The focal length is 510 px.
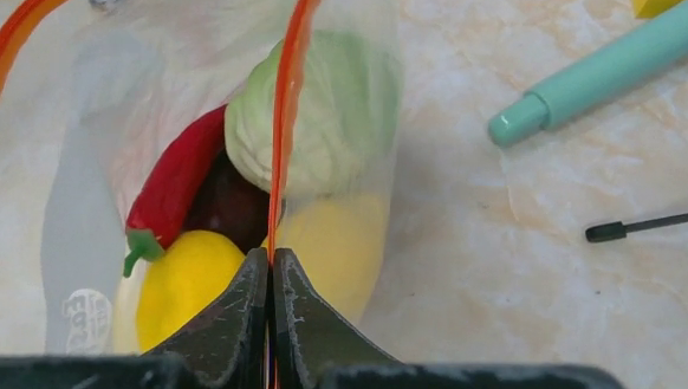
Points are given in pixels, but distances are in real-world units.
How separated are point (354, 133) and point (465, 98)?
16.9cm

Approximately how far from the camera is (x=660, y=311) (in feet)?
1.094

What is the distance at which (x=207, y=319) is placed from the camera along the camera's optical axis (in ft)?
0.294

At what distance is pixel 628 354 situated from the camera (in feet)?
1.064

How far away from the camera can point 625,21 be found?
0.420m

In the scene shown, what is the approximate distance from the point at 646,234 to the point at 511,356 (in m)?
0.121

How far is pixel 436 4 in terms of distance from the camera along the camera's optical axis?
439 mm

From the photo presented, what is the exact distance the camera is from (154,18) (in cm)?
45.4

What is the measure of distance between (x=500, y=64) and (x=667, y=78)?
116mm

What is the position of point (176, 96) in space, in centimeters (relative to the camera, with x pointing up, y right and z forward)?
(8.3, -14.1, 41.7)

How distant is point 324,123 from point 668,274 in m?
0.246

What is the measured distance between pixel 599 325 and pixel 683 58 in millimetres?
216

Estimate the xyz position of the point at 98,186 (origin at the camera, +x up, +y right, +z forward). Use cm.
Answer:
(0.7, -19.6, 38.8)

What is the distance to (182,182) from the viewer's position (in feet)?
0.850

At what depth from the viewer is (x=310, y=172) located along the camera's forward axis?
24.2cm

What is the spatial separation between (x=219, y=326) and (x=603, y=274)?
1.044 ft

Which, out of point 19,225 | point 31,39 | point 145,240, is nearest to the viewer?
point 145,240

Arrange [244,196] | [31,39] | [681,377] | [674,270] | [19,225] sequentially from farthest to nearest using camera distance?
[31,39], [19,225], [674,270], [681,377], [244,196]

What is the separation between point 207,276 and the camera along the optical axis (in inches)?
9.26

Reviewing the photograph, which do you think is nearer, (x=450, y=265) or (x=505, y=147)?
(x=450, y=265)

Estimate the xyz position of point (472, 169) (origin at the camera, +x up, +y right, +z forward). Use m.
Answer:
(0.018, 0.090, 0.377)

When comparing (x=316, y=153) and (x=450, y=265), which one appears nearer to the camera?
(x=316, y=153)
